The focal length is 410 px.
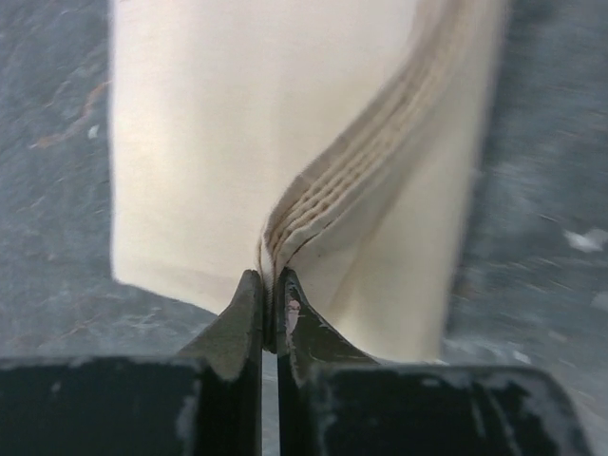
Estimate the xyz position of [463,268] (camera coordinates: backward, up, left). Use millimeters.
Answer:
(-179, -17, -67)

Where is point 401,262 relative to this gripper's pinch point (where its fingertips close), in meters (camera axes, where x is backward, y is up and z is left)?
(-0.036, 0.004, -0.055)

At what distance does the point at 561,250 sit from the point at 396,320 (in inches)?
2.77

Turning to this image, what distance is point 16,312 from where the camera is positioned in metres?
0.394

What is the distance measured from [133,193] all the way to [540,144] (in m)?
0.242

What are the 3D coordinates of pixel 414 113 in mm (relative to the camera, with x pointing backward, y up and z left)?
(-175, 48, -46)

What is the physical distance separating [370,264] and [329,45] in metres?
0.106

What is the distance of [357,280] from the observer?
193 millimetres

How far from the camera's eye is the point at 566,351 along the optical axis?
16.3cm

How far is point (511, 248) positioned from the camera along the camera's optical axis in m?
0.169

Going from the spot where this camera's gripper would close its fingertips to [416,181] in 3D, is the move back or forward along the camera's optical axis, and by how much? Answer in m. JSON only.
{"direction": "forward", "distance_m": 0.031}

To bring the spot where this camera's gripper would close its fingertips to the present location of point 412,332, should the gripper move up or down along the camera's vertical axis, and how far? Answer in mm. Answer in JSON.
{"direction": "down", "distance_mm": 27}

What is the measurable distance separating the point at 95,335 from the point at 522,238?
313mm

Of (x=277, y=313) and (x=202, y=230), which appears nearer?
(x=277, y=313)

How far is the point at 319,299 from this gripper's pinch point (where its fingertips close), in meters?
0.038

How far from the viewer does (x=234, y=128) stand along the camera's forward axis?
231mm

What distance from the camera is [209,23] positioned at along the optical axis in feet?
0.776

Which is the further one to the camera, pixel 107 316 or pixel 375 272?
pixel 107 316

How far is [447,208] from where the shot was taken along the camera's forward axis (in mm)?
176

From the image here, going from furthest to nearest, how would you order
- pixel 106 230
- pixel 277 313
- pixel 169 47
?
pixel 106 230 > pixel 169 47 > pixel 277 313

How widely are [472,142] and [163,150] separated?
186mm

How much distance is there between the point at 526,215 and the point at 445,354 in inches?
2.71

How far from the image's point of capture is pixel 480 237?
0.573ft

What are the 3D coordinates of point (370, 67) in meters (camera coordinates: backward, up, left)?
(-0.187, 0.072, -0.030)

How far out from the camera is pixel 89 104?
1.002 feet

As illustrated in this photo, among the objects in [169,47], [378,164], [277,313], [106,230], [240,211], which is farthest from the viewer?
[106,230]

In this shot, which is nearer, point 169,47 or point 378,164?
point 378,164
